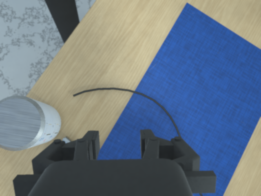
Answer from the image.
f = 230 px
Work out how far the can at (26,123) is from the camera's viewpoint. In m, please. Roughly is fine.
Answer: About 0.27 m
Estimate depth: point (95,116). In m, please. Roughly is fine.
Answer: About 0.40 m
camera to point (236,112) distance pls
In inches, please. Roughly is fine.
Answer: About 17 in
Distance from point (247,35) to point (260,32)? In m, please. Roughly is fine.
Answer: About 0.03 m
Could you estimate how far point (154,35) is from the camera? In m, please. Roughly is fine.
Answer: About 0.44 m
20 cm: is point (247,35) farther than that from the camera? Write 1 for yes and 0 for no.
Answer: 1
